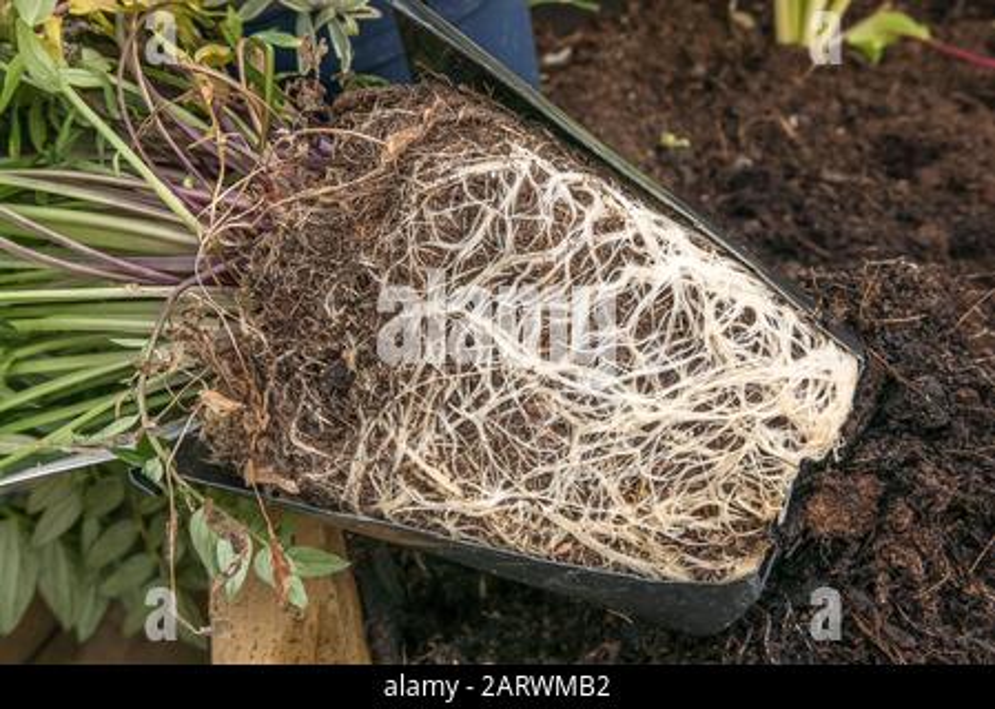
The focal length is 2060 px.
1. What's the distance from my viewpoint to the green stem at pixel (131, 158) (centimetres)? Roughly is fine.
around 52 cm
